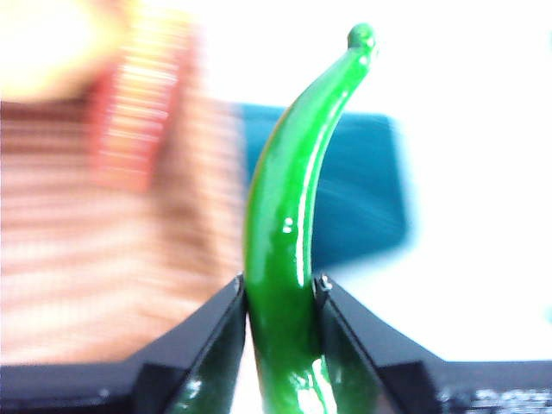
Prompt: camera distance: the pepper at column 290, row 224 less than the point at column 365, row 90?
Response: Yes

Prompt: what is distance between the pepper at column 290, row 224 and the point at column 530, row 296
Answer in a sentence.
Response: The Euclidean distance from the pepper at column 290, row 224 to the point at column 530, row 296 measures 62.2 cm.

Prompt: For this photo, is the point at column 423, row 348 or the point at column 434, row 303 closer to the camera? Answer in a sentence.
Response: Comparing the point at column 423, row 348 with the point at column 434, row 303, the nearer to the camera is the point at column 423, row 348.

Prompt: Depth check: which is nearer the camera, the point at column 129, row 344 or the point at column 530, row 296? Answer in a sentence.
Response: Comparing the point at column 129, row 344 and the point at column 530, row 296, the smaller distance from the camera belongs to the point at column 129, row 344.

Prompt: Looking at this photo, what's the depth of the point at column 65, row 89? Answer in a sentence.
Response: From where the picture was taken, the point at column 65, row 89 is about 24.9 cm away.

Prompt: What's the spatial distance between the point at column 129, row 344 and the point at column 434, row 303? Answer in a sentence.
Response: The point at column 434, row 303 lies at a distance from the point at column 129, row 344 of about 44.1 cm.

